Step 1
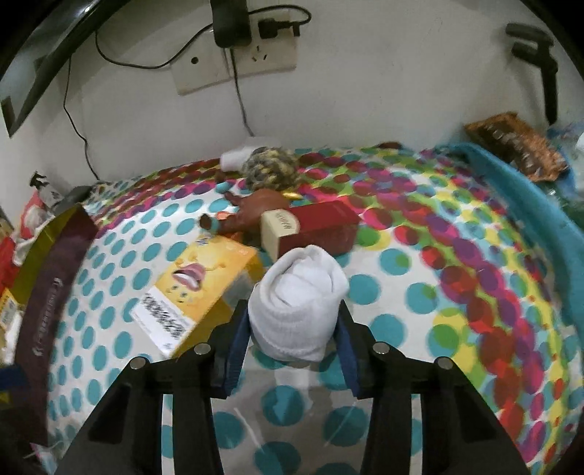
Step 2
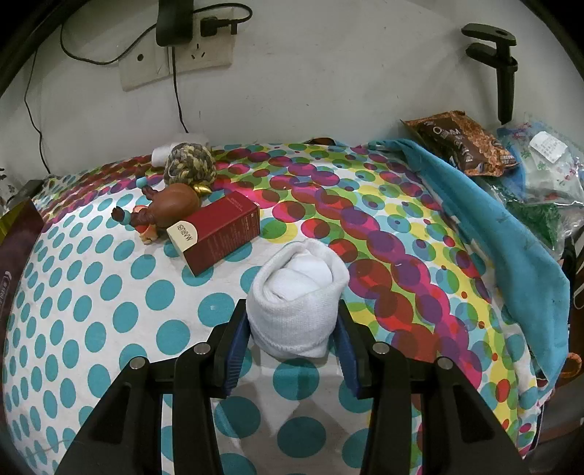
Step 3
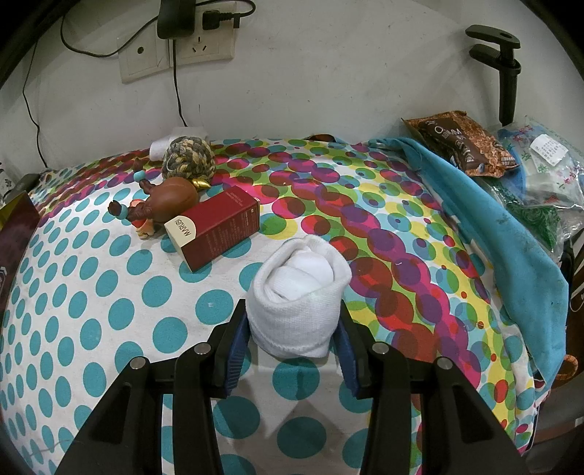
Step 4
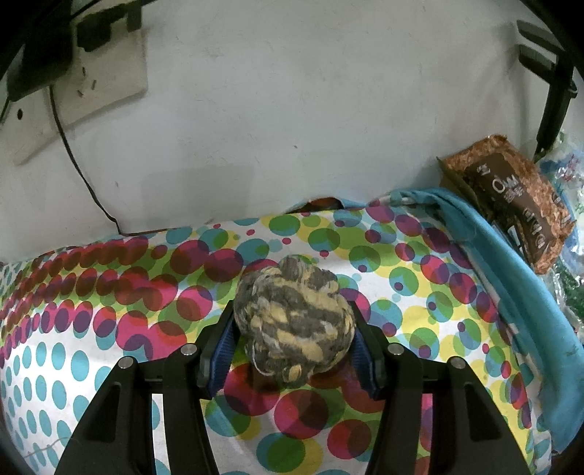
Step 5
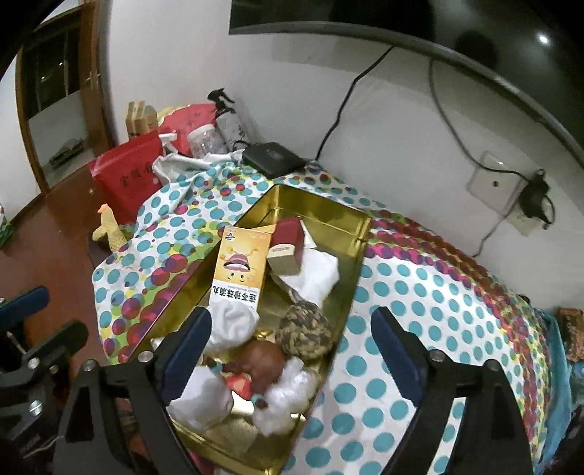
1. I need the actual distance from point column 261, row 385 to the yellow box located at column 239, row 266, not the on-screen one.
0.113m.
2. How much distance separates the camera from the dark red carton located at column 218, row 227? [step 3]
0.134m.
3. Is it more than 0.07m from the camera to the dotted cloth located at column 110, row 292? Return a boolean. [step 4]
True
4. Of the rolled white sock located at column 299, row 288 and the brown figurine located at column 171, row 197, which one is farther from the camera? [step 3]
The brown figurine.
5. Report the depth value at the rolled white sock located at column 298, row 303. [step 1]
0.092m.
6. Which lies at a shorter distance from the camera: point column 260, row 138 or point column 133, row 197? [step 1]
Point column 260, row 138.
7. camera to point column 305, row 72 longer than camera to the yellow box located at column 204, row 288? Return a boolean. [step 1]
True
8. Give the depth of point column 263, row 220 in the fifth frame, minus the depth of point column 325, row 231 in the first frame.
0.198m.
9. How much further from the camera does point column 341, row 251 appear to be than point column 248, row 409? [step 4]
0.067m.
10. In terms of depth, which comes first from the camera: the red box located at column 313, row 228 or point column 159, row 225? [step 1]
The red box located at column 313, row 228.
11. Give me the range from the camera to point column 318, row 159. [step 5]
0.464m.
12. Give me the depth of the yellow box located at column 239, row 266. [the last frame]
0.216m.
